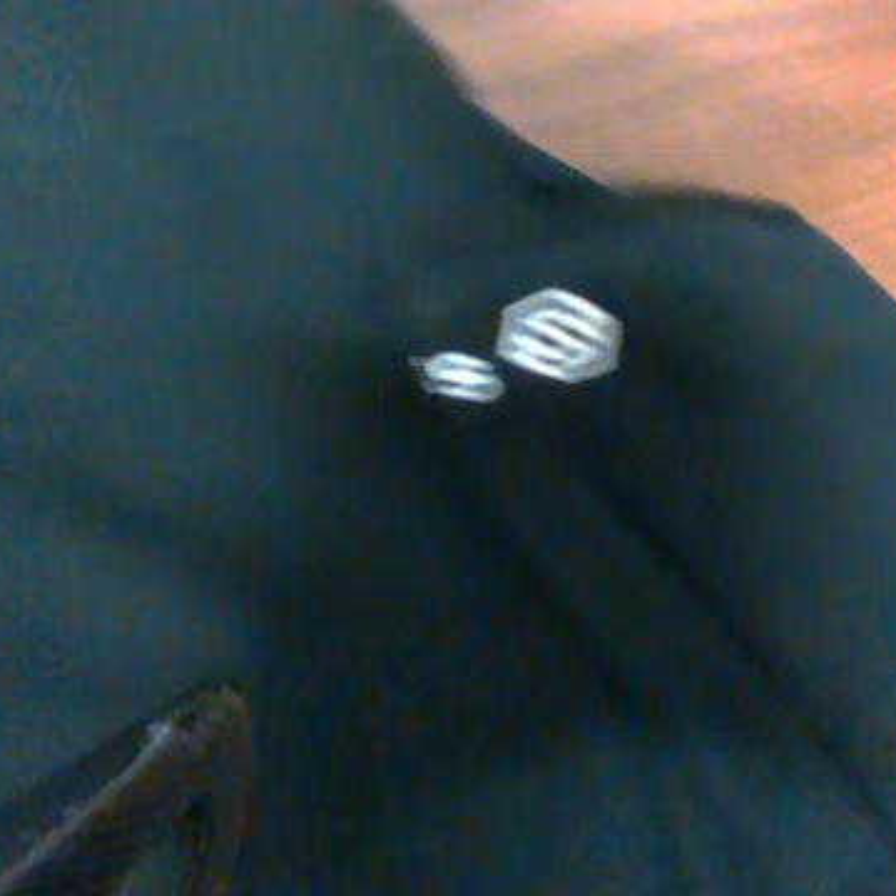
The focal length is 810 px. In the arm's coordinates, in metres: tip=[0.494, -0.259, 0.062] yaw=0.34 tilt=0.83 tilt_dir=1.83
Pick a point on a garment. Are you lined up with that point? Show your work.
Garment: pixel (566, 601)
Going straight down, the gripper lands at: (531, 754)
Offset right in the picture ≈ 0.006 m
Offset up in the picture ≈ 0.028 m
Picture right, in the arm's axes = (cos(yaw), sin(yaw)) = (cos(0.34), sin(0.34)) = (0.943, 0.333)
Picture up, in the arm's axes = (-sin(yaw), cos(yaw)) = (-0.333, 0.943)
Move = offset right · picture right + offset up · picture up = 0.006 · (0.943, 0.333) + 0.028 · (-0.333, 0.943) = (-0.004, 0.028) m
New position = tip + move = (0.494, -0.259) + (-0.004, 0.028) = (0.490, -0.231) m
Length of the move = √((-0.004)² + 0.028²) = 0.028 m
Lined up (within 0.02 m)? 0.028 ≥ 0.02, so no
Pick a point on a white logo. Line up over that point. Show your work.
White logo: pixel (561, 332)
Going straight down, the gripper lands at: (531, 754)
Offset right in the picture ≈ 0.003 m
Offset up in the picture ≈ 0.081 m
Picture right, in the arm's axes = (cos(yaw), sin(yaw)) = (cos(0.34), sin(0.34)) = (0.943, 0.333)
Picture up, in the arm's axes = (-sin(yaw), cos(yaw)) = (-0.333, 0.943)
Move = offset right · picture right + offset up · picture up = 0.003 · (0.943, 0.333) + 0.081 · (-0.333, 0.943) = (-0.024, 0.077) m
New position = tip + move = (0.494, -0.259) + (-0.024, 0.077) = (0.470, -0.182) m
Length of the move = √((-0.024)² + 0.077²) = 0.081 m
Already lined up (within 0.02 m)? 0.081 ≥ 0.02, so no
